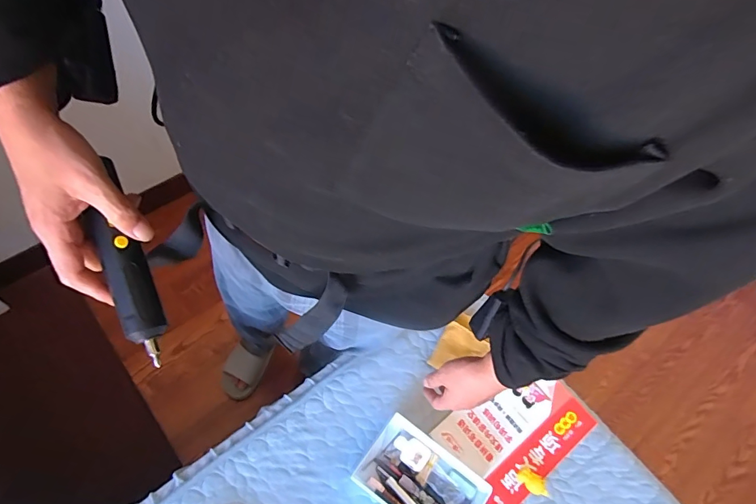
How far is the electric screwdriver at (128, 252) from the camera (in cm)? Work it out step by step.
Edges: (101, 157), (163, 333)
Real span parallel to the image plane ≈ 15.9 cm
Span in pixels = √((163 - 101)² + (333 - 157)²) = 187 px
Focal length ≈ 440 px
Distance from the camera = focal length · real span / span in pixels = 440 · 15.9 / 187 = 37.4 cm
